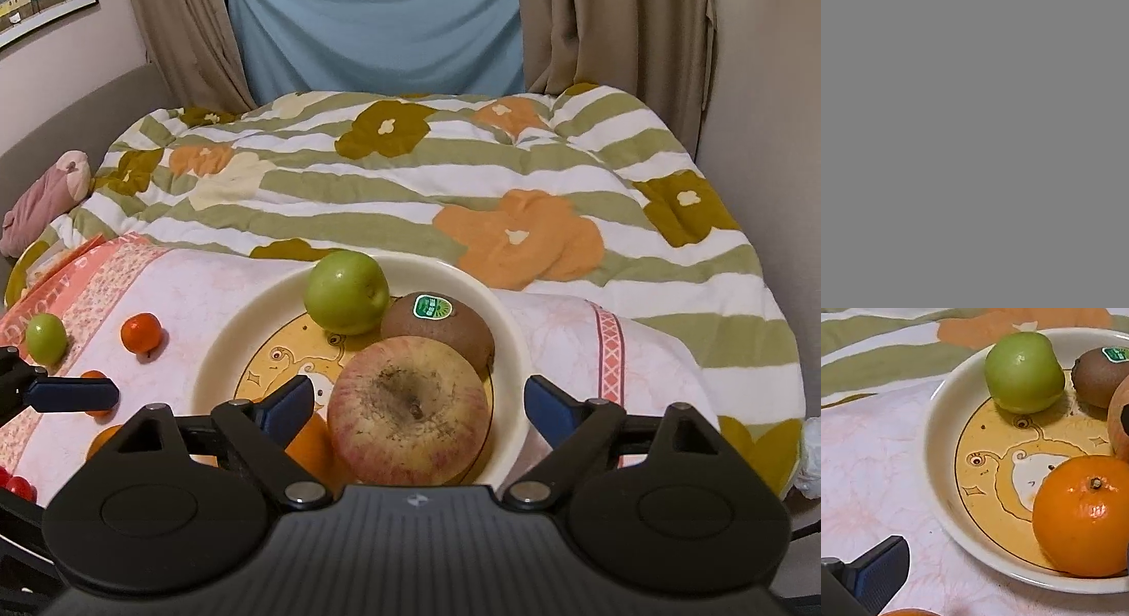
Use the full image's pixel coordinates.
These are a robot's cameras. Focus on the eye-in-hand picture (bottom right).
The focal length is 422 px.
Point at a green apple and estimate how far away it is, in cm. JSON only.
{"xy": [1024, 371], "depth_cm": 25.7}
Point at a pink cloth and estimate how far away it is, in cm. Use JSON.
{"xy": [845, 461], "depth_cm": 27.6}
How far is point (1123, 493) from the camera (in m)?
0.187
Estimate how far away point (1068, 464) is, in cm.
20.3
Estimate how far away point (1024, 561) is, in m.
0.216
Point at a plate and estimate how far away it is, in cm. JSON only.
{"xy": [941, 472], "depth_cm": 24.3}
